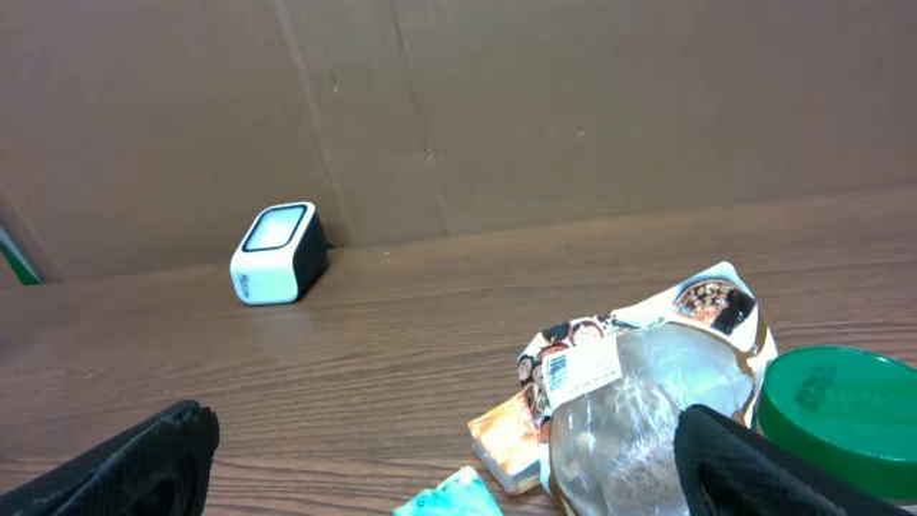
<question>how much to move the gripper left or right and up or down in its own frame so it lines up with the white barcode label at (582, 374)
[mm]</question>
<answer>Shift 71 millimeters to the right and 98 millimeters down.</answer>
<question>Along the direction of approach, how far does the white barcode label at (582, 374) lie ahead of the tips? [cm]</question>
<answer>It's 13.9 centimeters.</answer>
